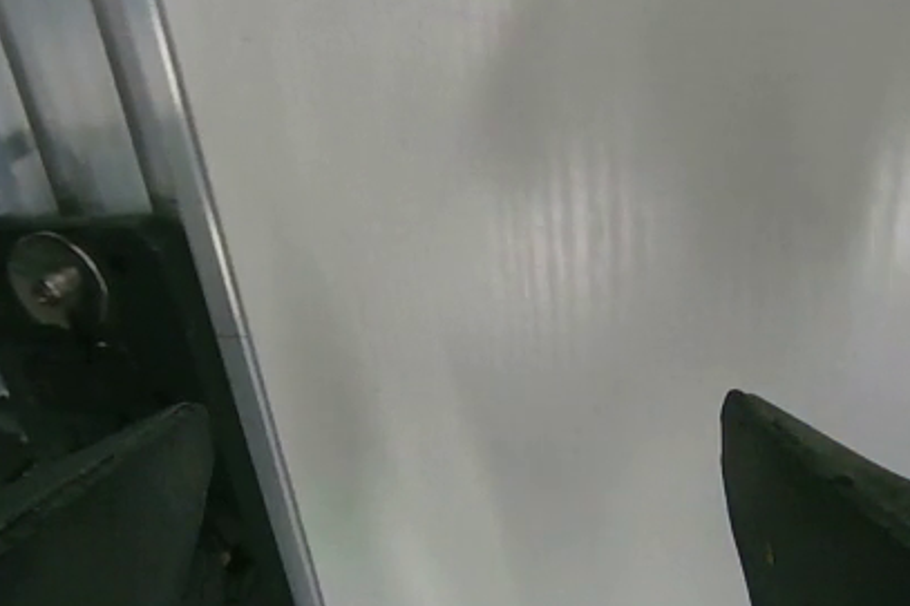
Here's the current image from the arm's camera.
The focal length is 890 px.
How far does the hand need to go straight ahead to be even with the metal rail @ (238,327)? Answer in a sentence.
The gripper's remaining advance to be level with the metal rail @ (238,327) is 63 millimetres.

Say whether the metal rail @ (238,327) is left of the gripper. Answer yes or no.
Yes

